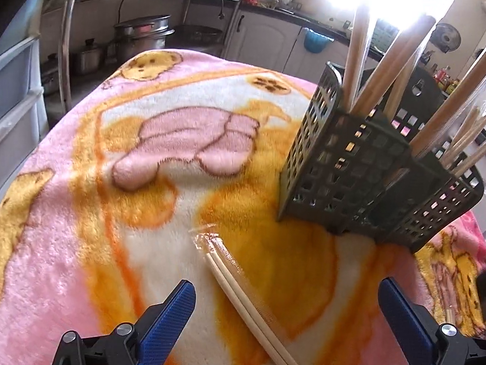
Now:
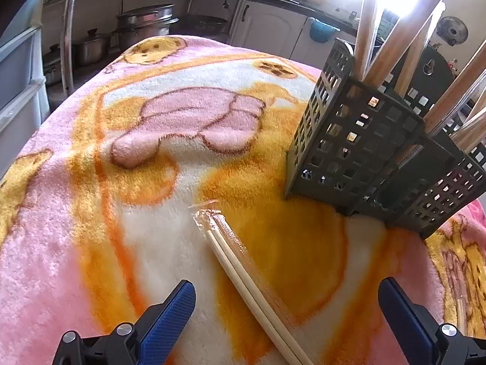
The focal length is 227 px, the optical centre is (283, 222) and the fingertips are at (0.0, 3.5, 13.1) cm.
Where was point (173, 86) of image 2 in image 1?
[170, 105]
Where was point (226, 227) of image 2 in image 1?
[223, 250]
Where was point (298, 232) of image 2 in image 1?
[291, 251]
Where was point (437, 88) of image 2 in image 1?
[426, 105]
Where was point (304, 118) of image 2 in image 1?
[295, 143]
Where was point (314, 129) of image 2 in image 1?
[305, 156]
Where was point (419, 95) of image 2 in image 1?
[409, 115]
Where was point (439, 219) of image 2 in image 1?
[427, 234]
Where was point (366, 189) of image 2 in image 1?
[355, 210]
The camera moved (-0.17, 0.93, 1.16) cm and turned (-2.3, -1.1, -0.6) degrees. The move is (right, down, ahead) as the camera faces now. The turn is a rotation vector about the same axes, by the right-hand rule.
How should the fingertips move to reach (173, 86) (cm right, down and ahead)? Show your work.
In image 1: (170, 105)
Lens distortion: too large to triangulate
Depth ~ 22.6 cm
Right of the camera ~ -14.1 cm
Down from the camera ~ -17.4 cm
Offset = (right, down, depth) - fingertips = (-14.1, -17.4, 22.6) - (0.0, 3.5, 13.1) = (-14.1, -20.9, 9.5) cm
Between the fingers? no
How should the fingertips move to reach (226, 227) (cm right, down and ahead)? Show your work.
In image 1: (223, 250)
Lens distortion: too large to triangulate
Depth ~ 14.5 cm
Right of the camera = (x - centre x) * depth / focal length = (226 - 283) * 14.5 / 227 = -3.6 cm
Down from the camera = (y - centre y) * depth / focal length = (227 - 222) * 14.5 / 227 = 0.3 cm
Offset = (right, down, depth) - fingertips = (-3.6, 0.3, 14.5) - (0.0, 3.5, 13.1) = (-3.6, -3.2, 1.4) cm
Between the fingers? no
